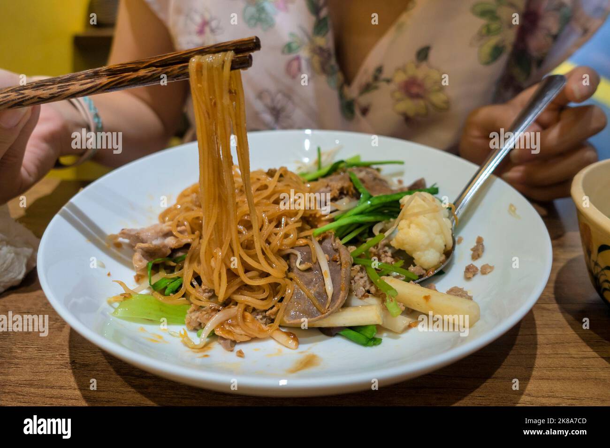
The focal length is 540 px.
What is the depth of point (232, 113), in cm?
24.9
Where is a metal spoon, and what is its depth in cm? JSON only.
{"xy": [500, 153], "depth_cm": 29.8}
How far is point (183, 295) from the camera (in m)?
0.268
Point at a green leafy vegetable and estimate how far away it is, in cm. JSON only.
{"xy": [352, 221], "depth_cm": 28.8}
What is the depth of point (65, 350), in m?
0.242
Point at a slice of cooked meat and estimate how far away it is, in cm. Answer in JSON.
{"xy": [317, 282], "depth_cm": 26.0}
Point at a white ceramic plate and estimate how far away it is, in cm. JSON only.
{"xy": [316, 349], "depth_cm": 23.5}
